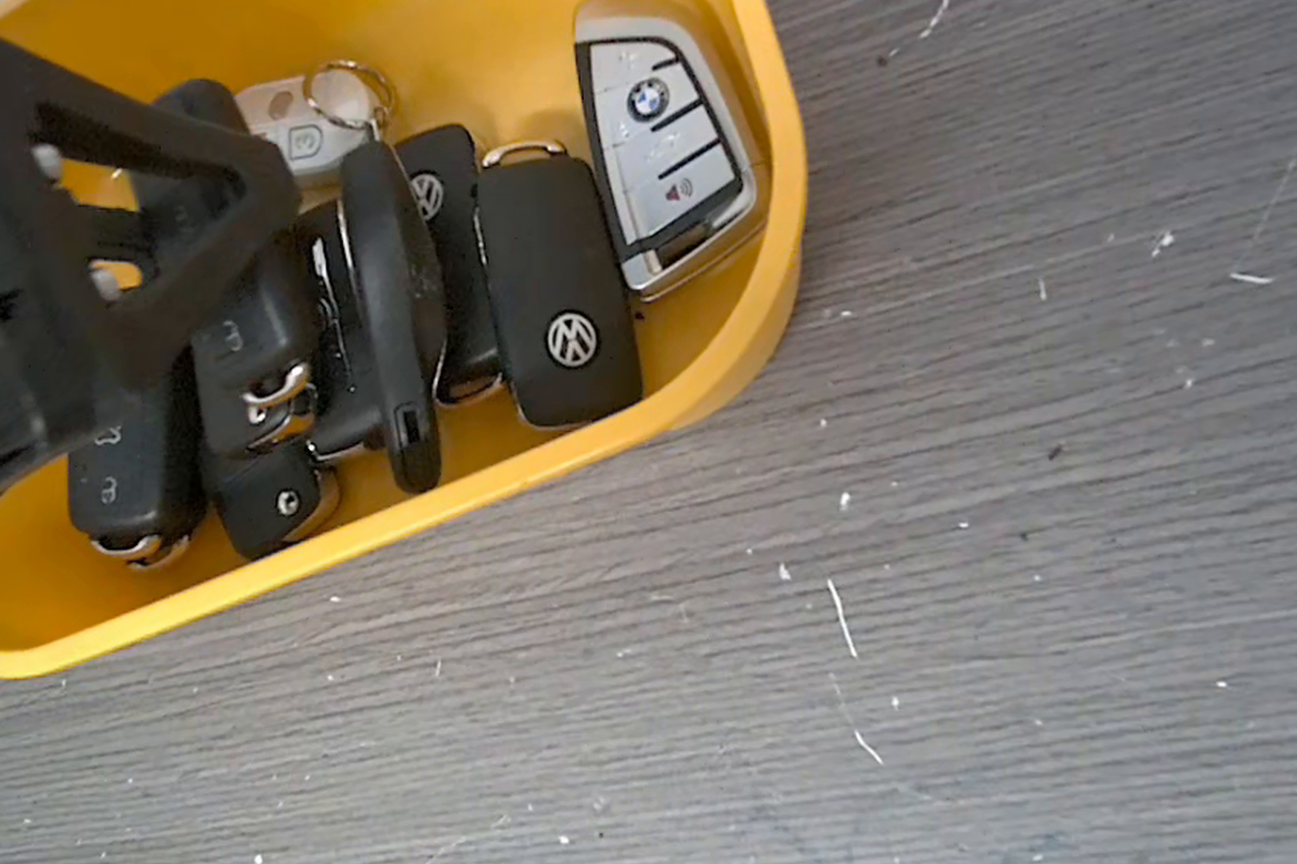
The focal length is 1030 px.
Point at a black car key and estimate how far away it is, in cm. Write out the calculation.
Pixel: (544, 235)
Opposite edges: (490, 295), (619, 269)
Size in pixels = √((619 - 490)² + (295 - 269)²) = 132 px
True size ≈ 3.2 cm
Depth = focal length × true size / size in pixels = 1030 × 3.2 / 132 = 25.0 cm
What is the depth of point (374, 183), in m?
0.24
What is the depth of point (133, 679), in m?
0.32
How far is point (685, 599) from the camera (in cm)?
25.1
